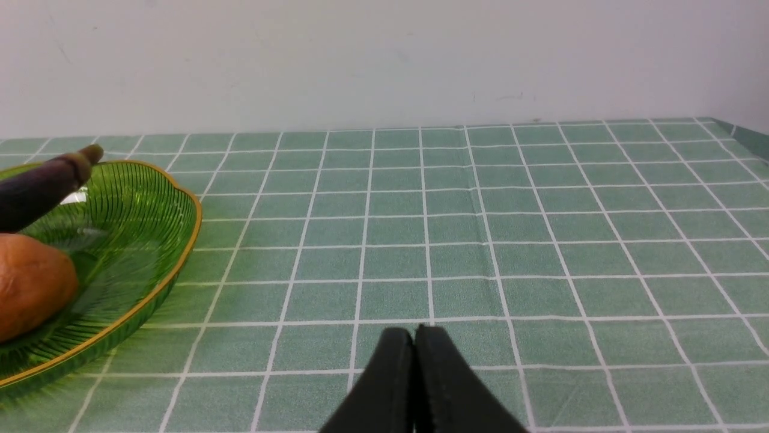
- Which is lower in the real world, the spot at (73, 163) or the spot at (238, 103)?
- The spot at (238, 103).
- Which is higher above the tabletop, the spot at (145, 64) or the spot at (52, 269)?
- The spot at (145, 64).
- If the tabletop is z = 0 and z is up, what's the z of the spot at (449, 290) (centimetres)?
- 0.0 cm.
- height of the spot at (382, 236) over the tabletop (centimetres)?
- 0.0 cm.
